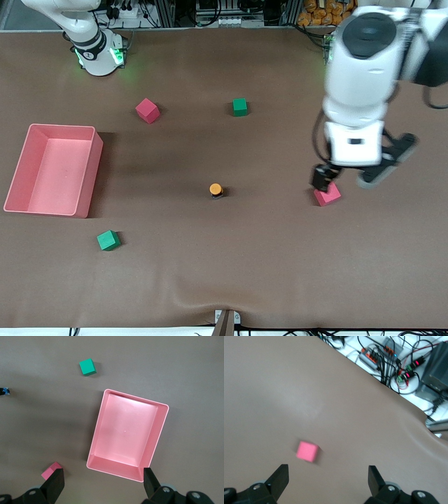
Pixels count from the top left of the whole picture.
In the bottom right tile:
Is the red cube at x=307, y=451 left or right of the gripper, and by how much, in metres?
left by 0.101 metres

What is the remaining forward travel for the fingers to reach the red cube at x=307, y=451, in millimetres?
336 millimetres

